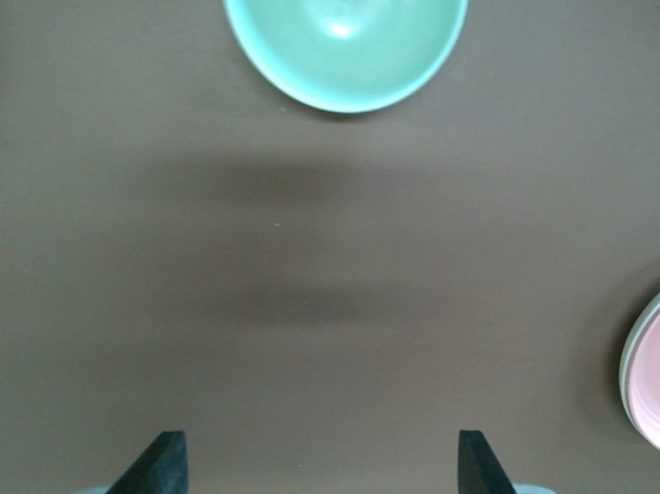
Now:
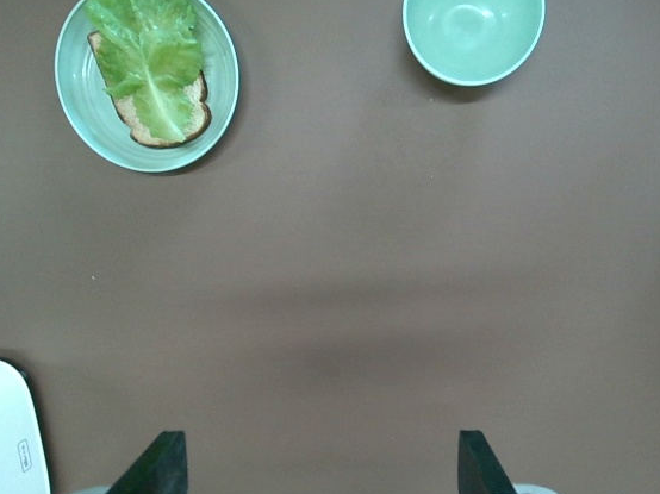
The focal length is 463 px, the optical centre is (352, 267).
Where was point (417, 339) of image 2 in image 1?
[246, 436]
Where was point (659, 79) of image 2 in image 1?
[610, 127]
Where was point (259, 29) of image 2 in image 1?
out of view
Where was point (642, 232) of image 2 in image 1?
[552, 325]
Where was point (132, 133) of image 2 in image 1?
out of view
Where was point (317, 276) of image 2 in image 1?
[101, 350]
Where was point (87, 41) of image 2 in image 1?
out of view
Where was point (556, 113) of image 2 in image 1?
[467, 156]
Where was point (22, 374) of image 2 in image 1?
out of view
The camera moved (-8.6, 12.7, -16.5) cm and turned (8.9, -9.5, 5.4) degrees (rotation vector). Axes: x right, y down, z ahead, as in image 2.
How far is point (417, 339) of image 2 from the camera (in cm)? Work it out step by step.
In image 1: (246, 436)
Lens distortion: small
Without the rotation = (246, 436) rotated by (-8.9, 9.5, -5.4) degrees = (340, 525)
Shift in y = 525 - 339 = 186 px
Pixels from centre = 525 - 267 = 258 px
Depth = (focal length · move down - pixels from centre · move ahead) / shift = (463 · 12.7 - 258 · (-16.5)) / 186 = (5880.1 - (-4257)) / 186 = 10137.1 / 186 = 54.5 cm
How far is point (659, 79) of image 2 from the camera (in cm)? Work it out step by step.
In image 1: (610, 127)
Lens distortion: small
Without the rotation = (610, 127) rotated by (-8.9, 9.5, -5.4) degrees = (695, 163)
Shift in y = 163 - 79 = 84 px
Pixels from centre = 163 - 267 = -104 px
Depth = (focal length · move down - pixels from centre · move ahead) / shift = (463 · 12.7 - (-104) · (-16.5)) / 84 = (5880.1 - 1716) / 84 = 4164.1 / 84 = 49.6 cm
